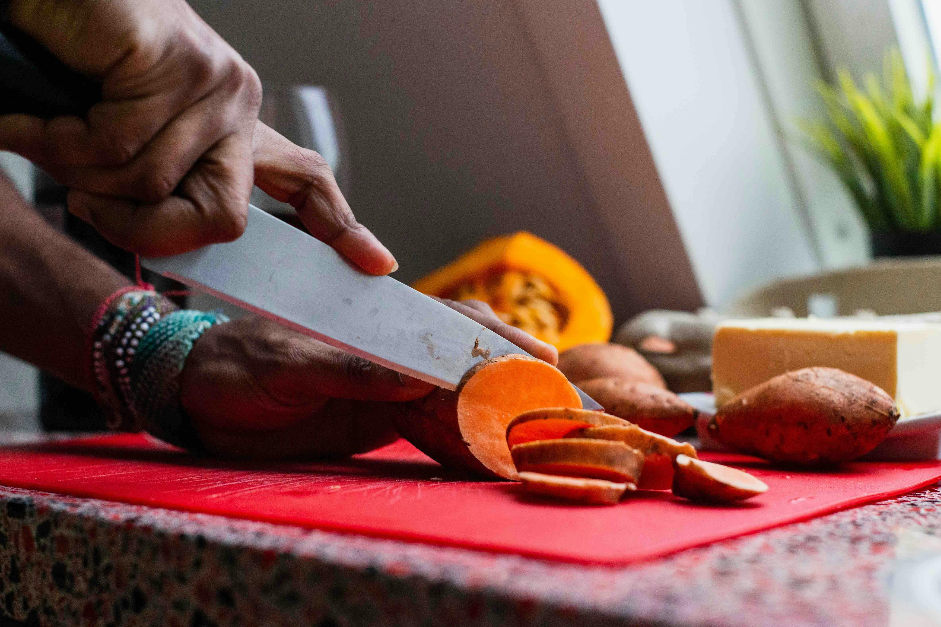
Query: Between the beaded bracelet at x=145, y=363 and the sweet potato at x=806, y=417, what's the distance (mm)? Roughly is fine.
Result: 317 millimetres.
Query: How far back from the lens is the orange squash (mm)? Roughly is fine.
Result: 965 millimetres.
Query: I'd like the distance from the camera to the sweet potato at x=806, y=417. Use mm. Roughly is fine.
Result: 622 millimetres.
